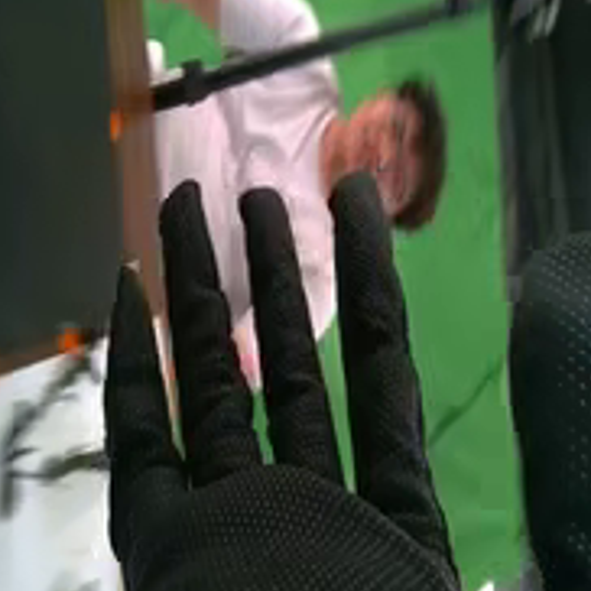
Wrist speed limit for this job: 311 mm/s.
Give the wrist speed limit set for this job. 311 mm/s
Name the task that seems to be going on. Unclear; the open hand isn't holding anything
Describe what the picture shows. A black, hand-like gripper with extended fingers is in front of a blurry person in a light top, with a green backdrop behind, and the view is turned sideways.
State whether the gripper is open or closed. The black fingers are extended and the hand is open.
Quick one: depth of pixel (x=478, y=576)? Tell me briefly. Roughly 1.678 m.
